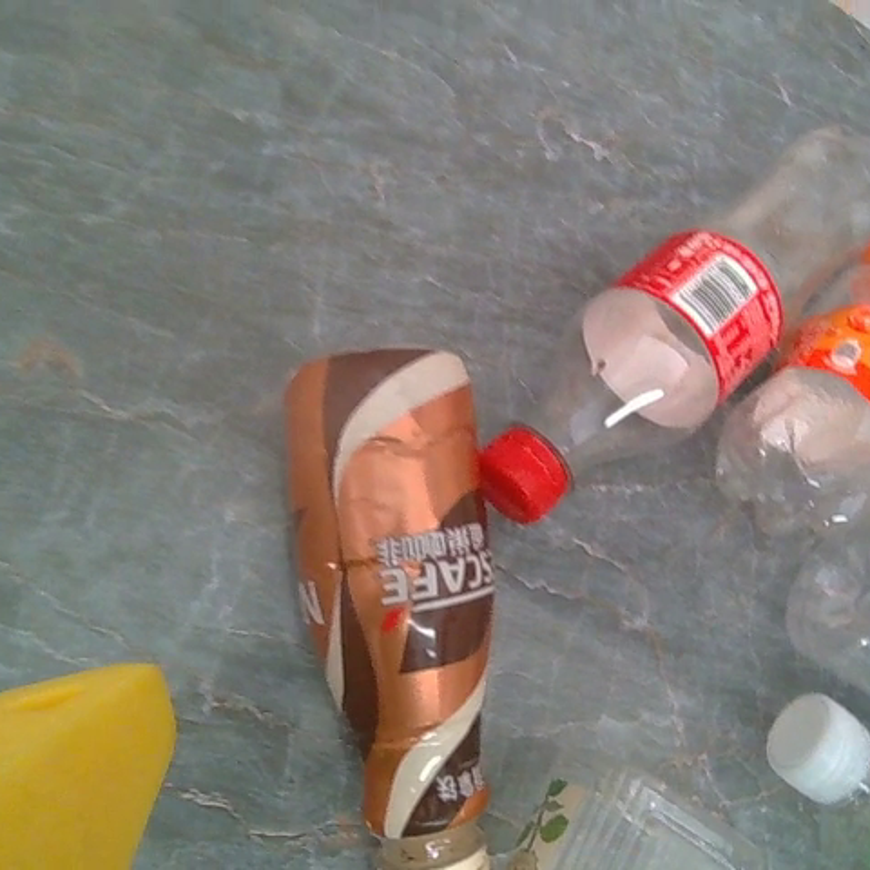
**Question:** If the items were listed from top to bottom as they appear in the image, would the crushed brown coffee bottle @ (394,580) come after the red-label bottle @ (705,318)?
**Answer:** yes

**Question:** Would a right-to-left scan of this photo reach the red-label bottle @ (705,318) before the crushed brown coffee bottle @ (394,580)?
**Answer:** yes

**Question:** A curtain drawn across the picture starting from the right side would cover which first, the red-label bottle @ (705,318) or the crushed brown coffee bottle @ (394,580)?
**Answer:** the red-label bottle

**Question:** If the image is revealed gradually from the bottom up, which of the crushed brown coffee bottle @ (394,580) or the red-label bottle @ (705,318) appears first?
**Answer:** the crushed brown coffee bottle

